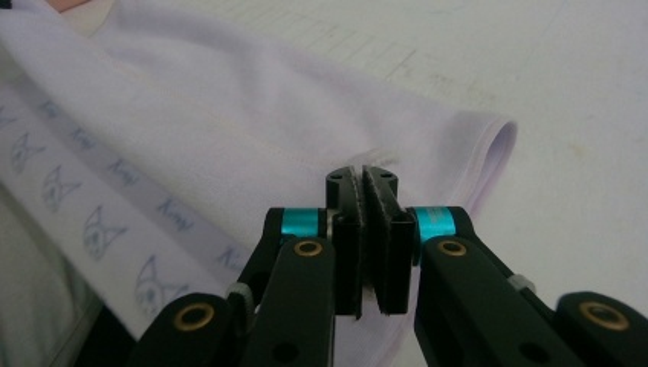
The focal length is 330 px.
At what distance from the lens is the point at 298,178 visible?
0.558 ft

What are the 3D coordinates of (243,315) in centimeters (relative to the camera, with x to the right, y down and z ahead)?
(-1.5, 2.4, 6.1)

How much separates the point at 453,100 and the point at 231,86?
15.6cm

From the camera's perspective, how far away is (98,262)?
164 mm

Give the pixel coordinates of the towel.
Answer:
[228, 115]

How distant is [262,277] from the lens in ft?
0.237

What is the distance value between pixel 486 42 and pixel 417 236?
0.244m

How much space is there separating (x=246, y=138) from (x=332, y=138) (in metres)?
0.050

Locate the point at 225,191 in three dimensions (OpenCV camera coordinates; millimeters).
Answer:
(-49, 4, 166)

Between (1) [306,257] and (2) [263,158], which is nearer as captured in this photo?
(1) [306,257]

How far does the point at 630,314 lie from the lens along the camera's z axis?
5.4 cm

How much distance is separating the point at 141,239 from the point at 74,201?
5.5cm

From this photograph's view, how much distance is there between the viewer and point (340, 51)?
0.880ft

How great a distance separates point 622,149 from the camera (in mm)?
183

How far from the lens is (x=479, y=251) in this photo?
2.68 inches

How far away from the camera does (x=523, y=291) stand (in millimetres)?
63

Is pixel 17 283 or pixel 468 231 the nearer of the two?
pixel 468 231

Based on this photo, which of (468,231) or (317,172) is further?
(317,172)
